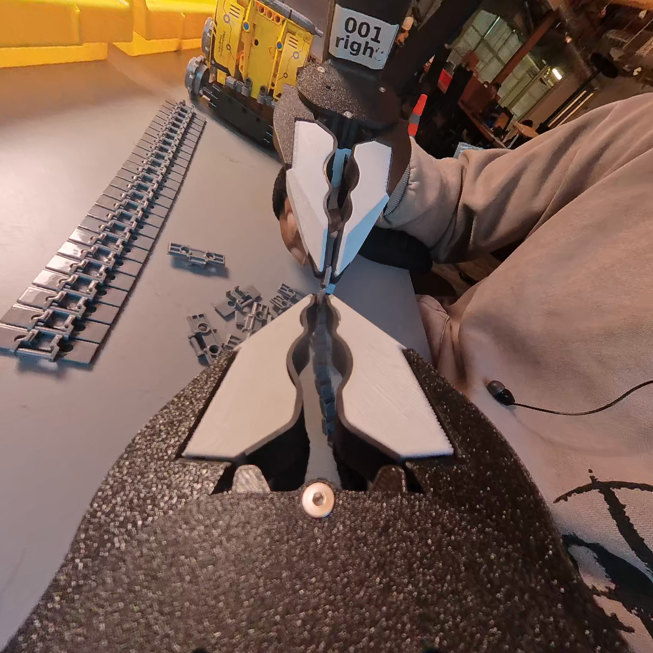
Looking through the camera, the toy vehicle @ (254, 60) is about 288 mm away.
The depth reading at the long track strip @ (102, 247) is 164 mm.
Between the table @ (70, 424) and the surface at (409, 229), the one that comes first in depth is the table @ (70, 424).
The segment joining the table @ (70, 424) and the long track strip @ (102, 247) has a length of 102 mm.
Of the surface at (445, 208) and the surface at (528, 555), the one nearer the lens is the surface at (528, 555).
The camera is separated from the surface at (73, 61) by 240 mm.
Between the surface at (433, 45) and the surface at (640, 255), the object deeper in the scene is the surface at (433, 45).
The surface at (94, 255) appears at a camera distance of 162 mm.
